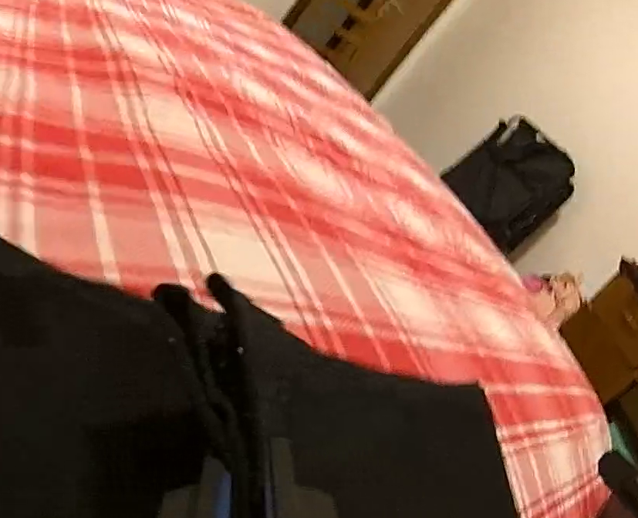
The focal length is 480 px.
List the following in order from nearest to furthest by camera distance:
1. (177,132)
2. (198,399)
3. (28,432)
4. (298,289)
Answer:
1. (28,432)
2. (198,399)
3. (298,289)
4. (177,132)

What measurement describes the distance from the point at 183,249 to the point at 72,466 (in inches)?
6.04

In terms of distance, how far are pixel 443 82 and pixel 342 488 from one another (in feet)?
9.447

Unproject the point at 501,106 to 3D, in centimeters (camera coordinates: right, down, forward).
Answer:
(102.5, -86.7, 241.4)

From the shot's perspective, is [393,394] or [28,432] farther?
[393,394]

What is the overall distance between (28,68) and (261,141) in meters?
0.226

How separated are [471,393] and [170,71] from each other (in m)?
0.406

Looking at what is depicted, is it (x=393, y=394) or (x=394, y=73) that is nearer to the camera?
(x=393, y=394)

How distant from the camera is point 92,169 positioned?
0.257 meters

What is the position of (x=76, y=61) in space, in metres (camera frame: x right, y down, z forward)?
(-0.208, -0.188, 0.362)

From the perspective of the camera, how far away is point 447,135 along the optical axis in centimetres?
264.0

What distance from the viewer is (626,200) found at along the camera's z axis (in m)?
1.880

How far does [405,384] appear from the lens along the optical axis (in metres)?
0.253

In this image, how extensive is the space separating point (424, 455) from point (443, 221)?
0.501 m

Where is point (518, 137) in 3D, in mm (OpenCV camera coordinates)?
(1032, -645, 2232)

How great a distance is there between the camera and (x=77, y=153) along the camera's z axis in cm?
26.0

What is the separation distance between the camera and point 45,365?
124 mm

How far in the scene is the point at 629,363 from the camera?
1.374 meters

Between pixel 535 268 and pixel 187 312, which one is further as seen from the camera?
pixel 535 268

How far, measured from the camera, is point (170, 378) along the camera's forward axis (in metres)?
0.156

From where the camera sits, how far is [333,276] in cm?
33.0

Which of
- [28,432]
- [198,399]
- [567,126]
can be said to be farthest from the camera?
[567,126]

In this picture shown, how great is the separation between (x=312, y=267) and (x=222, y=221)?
0.068 meters
